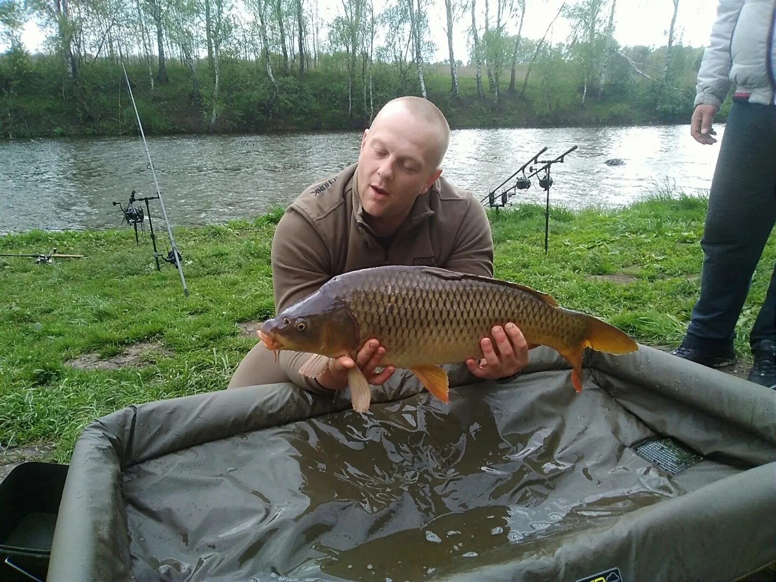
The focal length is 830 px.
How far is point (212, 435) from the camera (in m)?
2.120
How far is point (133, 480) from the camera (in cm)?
197.5
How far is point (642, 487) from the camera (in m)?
2.054
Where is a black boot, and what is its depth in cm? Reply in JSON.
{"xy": [705, 357], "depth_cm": 266.8}
